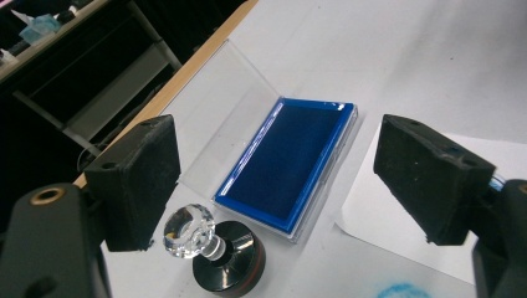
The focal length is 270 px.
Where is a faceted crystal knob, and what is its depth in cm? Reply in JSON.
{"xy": [190, 240], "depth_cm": 16.0}
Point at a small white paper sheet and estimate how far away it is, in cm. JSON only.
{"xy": [374, 219], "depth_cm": 19.1}
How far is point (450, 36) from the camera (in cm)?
27.3
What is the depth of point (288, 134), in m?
0.257
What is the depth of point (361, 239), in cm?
18.6
